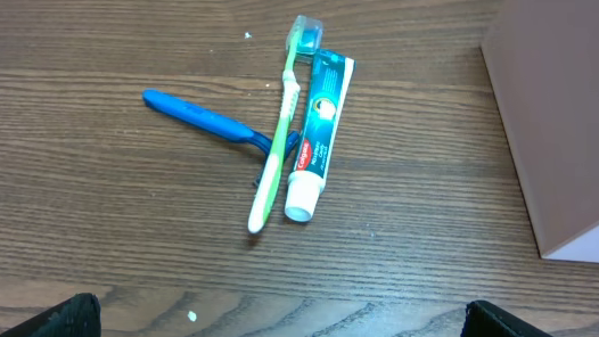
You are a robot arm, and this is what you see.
Prompt: gripper pushed 7.3 cm where it points... still short of the toothpaste tube?
Response: yes

Prompt: Say the depth of the blue razor. Give it in centimetres.
Response: 23.6

Prompt: The green toothbrush within 28 cm of the fingers' ends?
Response: yes

